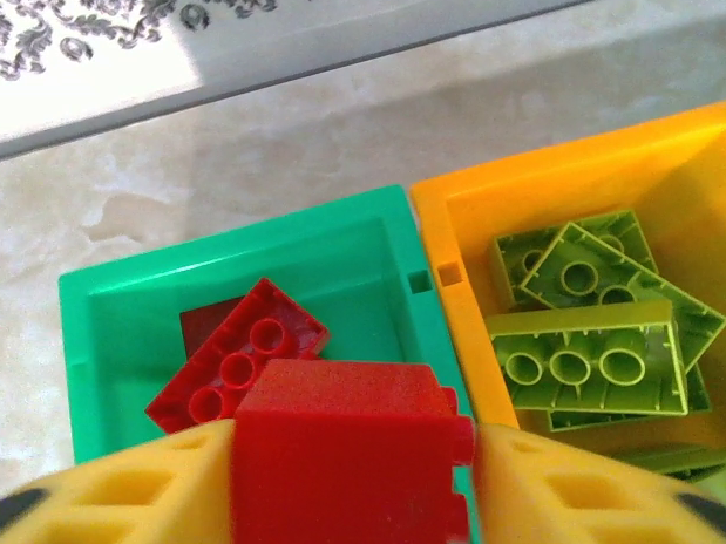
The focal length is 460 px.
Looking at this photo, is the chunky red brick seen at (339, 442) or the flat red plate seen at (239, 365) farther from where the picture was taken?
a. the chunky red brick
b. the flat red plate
b
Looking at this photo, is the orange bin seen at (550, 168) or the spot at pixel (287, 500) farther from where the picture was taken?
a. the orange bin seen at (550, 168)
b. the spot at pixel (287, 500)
a
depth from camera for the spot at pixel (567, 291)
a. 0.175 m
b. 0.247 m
a
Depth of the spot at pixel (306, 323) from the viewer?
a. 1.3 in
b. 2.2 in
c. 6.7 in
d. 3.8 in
c
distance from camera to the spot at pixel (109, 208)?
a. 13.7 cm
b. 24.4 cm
b
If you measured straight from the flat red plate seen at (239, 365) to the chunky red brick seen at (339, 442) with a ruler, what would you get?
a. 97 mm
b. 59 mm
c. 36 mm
a
